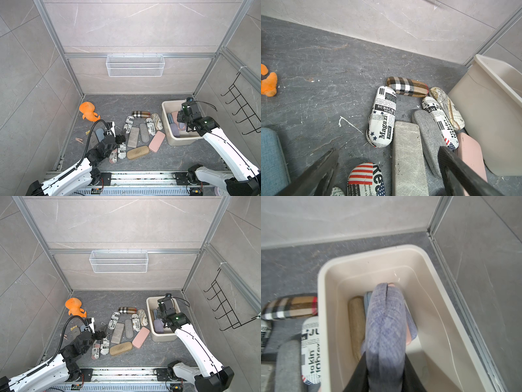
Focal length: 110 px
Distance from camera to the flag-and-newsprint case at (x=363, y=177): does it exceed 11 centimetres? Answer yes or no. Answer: Yes
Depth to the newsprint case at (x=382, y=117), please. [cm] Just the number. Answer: 26.8
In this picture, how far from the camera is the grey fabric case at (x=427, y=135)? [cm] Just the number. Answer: 28.0
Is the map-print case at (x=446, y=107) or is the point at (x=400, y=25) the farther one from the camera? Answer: point at (x=400, y=25)
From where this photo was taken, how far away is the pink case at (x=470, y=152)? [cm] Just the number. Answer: 30.0
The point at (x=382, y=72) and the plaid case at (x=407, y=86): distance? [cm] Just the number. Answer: 12.0
